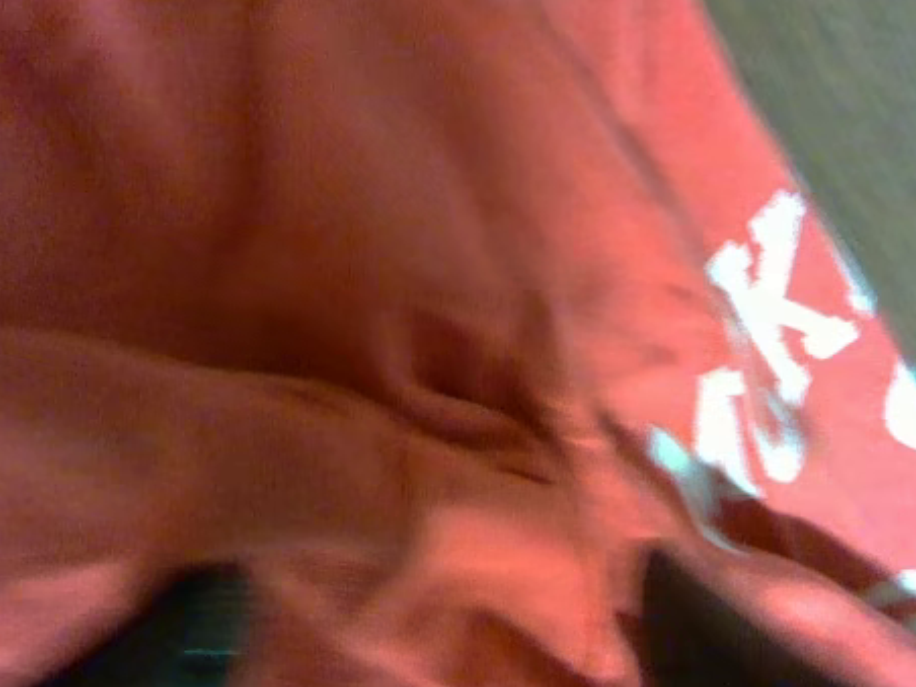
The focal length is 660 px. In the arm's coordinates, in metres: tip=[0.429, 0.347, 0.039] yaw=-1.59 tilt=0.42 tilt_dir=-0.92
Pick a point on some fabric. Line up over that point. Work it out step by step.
Fabric: pixel (266, 309)
Where the gripper would land: (378, 481)
Gap right in the picture ≈ -0.020 m
Gap up in the picture ≈ 0.034 m
Picture right, in the arm's axes = (cos(yaw), sin(yaw)) = (cos(-1.59), sin(-1.59)) = (-0.019, -1.000)
Picture up, in the arm's axes = (-sin(yaw), cos(yaw)) = (1.000, -0.019)
Move = gap right × picture right + gap up × picture up = -0.020 × (-0.019, -1.000) + 0.034 × (1.000, -0.019) = (0.034, 0.019) m
Target = tip + move = (0.429, 0.347) + (0.034, 0.019) = (0.463, 0.366) m
Length of the move = √(0.034² + 0.019²) = 0.039 m
Lined up already (within 0.02 m)? 0.039 ≥ 0.02, so no
